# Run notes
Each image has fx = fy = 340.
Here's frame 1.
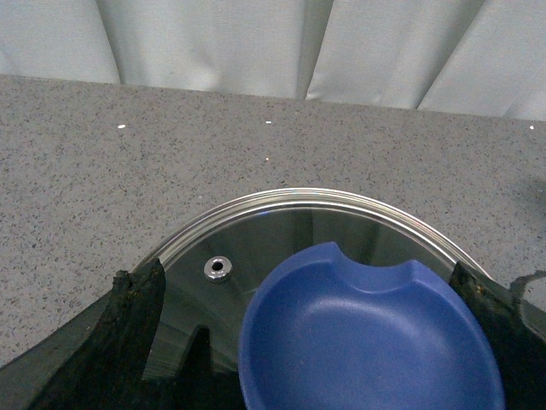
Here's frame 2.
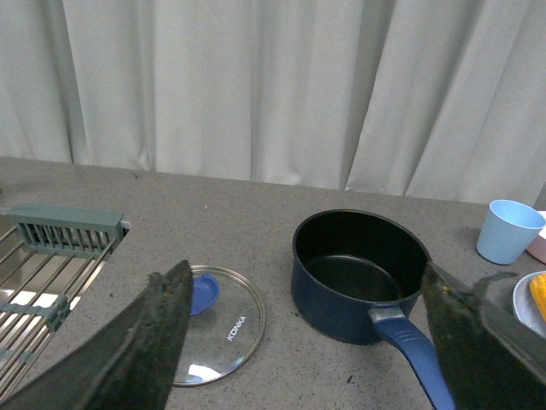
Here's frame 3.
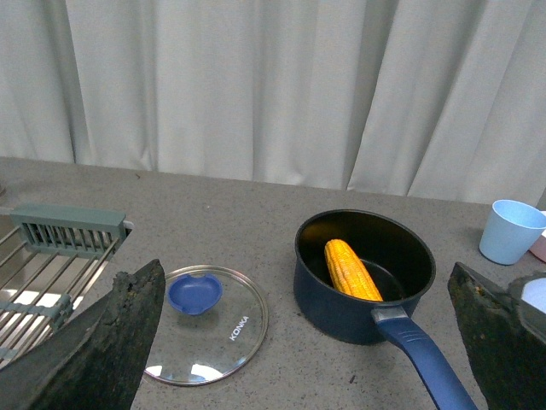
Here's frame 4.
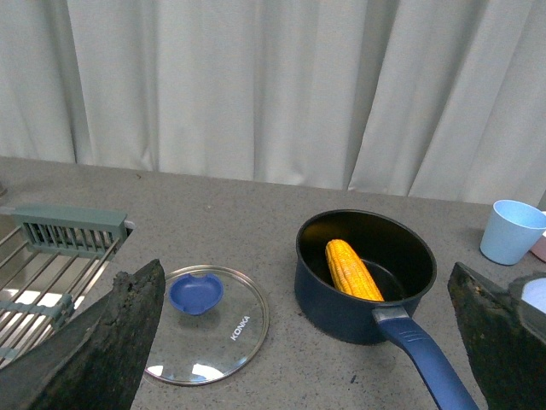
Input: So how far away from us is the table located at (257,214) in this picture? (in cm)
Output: 61.8 centimeters
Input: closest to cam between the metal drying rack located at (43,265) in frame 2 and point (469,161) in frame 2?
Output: the metal drying rack located at (43,265) in frame 2
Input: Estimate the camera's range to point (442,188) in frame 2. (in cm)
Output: 69.2 centimeters
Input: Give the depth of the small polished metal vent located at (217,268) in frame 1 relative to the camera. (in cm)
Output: 16.6 centimeters
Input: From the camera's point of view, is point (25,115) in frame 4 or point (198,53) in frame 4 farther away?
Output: point (25,115) in frame 4
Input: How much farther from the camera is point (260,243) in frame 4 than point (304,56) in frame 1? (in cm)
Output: 22.6 centimeters
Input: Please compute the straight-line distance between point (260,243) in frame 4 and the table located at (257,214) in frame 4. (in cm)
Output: 7.9 centimeters
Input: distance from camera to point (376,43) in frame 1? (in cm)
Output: 30.6 centimeters
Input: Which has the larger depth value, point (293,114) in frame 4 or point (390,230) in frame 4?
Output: point (293,114) in frame 4
